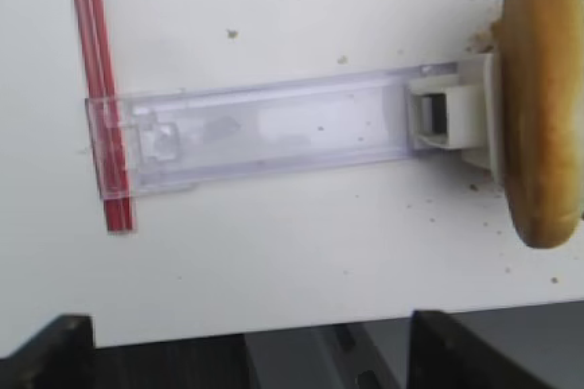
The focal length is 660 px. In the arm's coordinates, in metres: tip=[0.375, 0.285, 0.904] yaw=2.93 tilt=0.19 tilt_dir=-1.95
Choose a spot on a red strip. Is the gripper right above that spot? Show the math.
Red strip: at (104, 86)
Spot straight below the gripper: (235, 210)
Offset right in the image ≈ -0.049 m
Offset up in the image ≈ 0.049 m
Image right, in the arm's axes = (cos(yaw), sin(yaw)) = (cos(2.93), sin(2.93)) = (-0.978, 0.210)
Image up, in the arm's axes = (-sin(yaw), cos(yaw)) = (-0.210, -0.978)
Move = offset right · image right + offset up · image up = -0.049 · (-0.978, 0.210) + 0.049 · (-0.210, -0.978) = (0.038, -0.058) m
Target = tip + move = (0.375, 0.285) + (0.038, -0.058) = (0.413, 0.227) m
Distance to move = √(0.038² + (-0.058)²) = 0.069 m
Lined up (within 0.02 m)? 0.069 ≥ 0.02, so no
